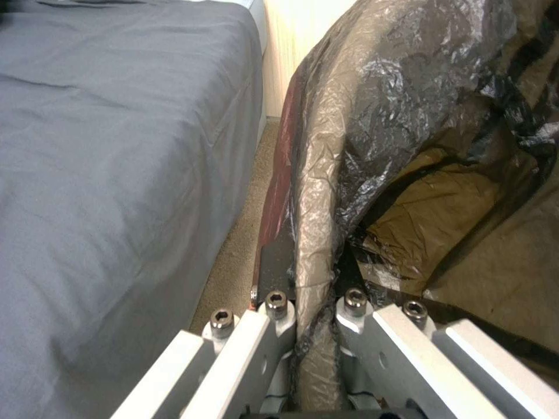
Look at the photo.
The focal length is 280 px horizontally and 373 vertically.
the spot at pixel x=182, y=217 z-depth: 386 mm.
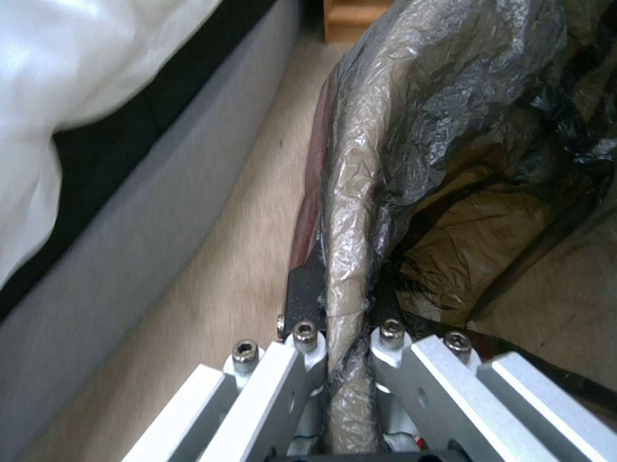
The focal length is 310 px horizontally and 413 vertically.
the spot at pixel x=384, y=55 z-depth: 119 mm.
